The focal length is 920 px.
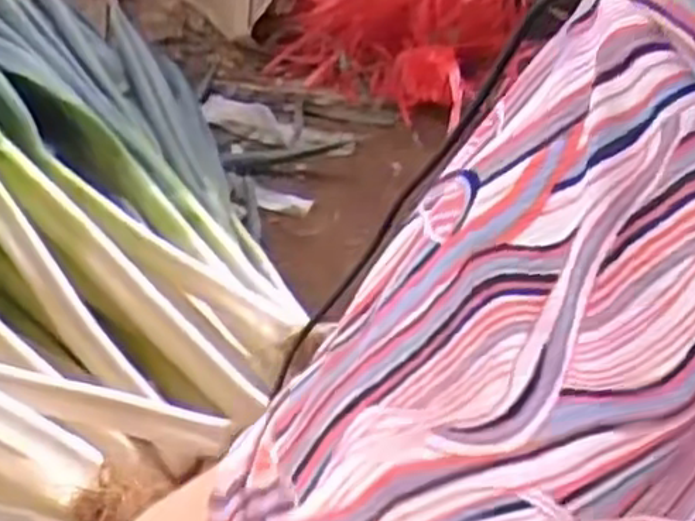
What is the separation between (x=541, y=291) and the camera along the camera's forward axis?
205mm

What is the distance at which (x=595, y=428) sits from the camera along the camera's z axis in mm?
204

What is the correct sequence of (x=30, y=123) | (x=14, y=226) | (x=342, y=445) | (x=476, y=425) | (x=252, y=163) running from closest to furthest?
(x=476, y=425) → (x=342, y=445) → (x=14, y=226) → (x=30, y=123) → (x=252, y=163)

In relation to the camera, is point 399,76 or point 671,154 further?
point 399,76

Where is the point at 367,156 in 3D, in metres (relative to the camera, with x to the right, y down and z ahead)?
(0.029, -0.147, 1.326)

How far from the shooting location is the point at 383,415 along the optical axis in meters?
0.24

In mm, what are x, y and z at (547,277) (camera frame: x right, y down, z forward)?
(44, 4, 204)

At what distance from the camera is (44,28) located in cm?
121.7

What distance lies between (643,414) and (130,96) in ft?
3.50

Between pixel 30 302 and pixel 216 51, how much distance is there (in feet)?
2.98

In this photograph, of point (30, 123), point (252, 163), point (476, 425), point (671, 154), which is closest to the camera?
point (671, 154)

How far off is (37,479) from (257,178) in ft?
2.45

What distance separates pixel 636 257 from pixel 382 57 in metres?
1.26

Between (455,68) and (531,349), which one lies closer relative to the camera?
(531,349)

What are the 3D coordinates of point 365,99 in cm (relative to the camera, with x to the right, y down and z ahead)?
(2.6, -24.2, 141.6)

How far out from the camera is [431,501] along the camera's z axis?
237 millimetres

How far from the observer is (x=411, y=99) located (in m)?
1.41

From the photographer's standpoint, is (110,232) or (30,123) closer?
(110,232)

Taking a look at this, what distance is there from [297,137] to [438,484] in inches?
45.23

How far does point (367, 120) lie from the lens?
4.581ft

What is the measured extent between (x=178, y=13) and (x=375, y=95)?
45.5 cm

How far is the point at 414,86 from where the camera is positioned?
1423mm

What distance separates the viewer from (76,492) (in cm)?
55.9
